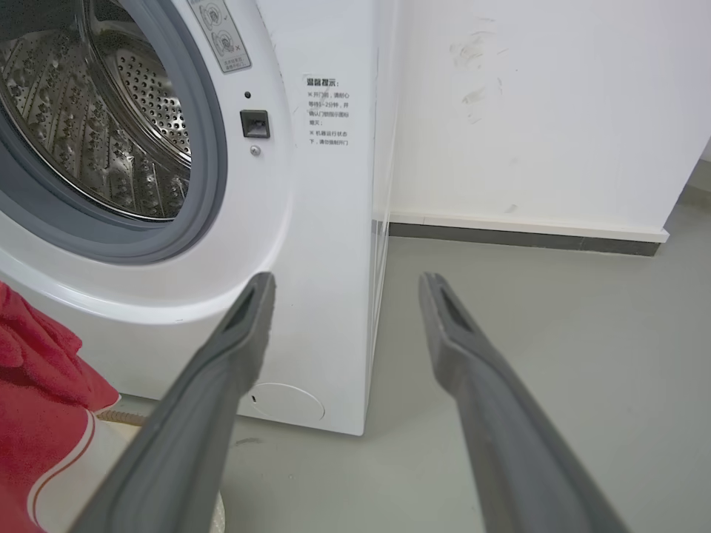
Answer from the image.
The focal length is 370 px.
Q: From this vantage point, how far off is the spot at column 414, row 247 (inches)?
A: approx. 38.8 in
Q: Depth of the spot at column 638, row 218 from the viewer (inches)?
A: approx. 34.4 in
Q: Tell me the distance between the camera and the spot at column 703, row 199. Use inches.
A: approx. 42.3 in
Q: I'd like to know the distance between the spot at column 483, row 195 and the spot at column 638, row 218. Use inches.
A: approx. 14.4 in
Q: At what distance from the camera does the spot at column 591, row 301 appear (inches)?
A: approx. 31.9 in
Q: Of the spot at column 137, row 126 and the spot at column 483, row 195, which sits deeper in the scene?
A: the spot at column 483, row 195
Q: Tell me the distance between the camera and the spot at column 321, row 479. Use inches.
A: approx. 21.0 in
